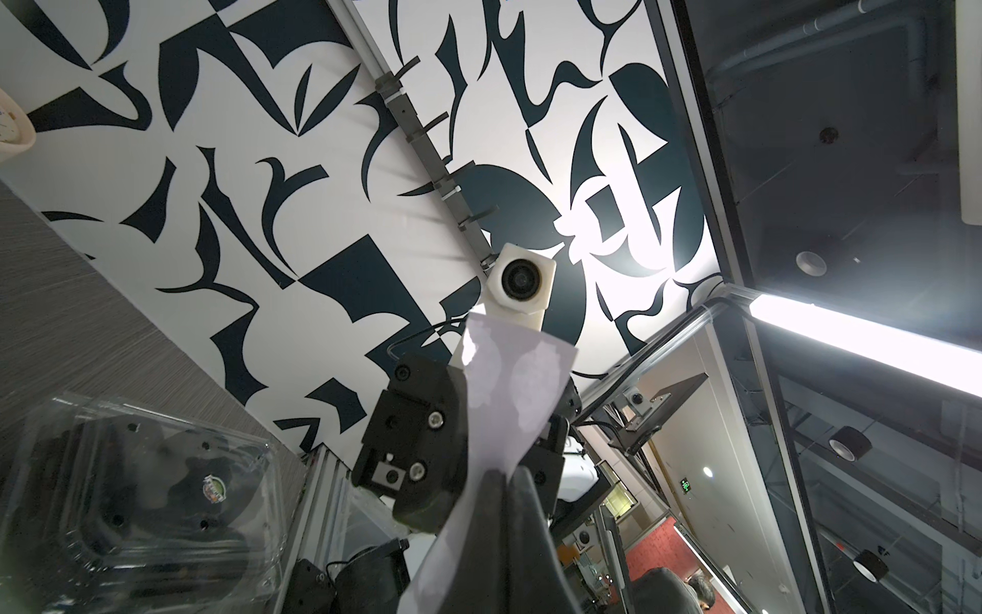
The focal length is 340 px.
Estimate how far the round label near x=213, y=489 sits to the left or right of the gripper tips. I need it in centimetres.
left: 26.4cm
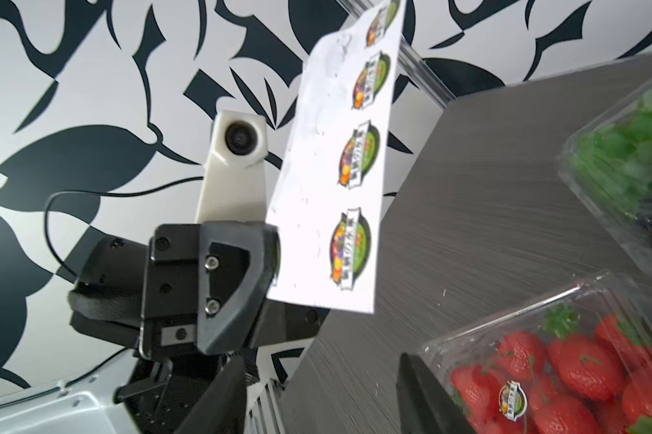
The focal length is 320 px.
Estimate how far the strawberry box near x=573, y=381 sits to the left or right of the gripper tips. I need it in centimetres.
right: 18.4cm
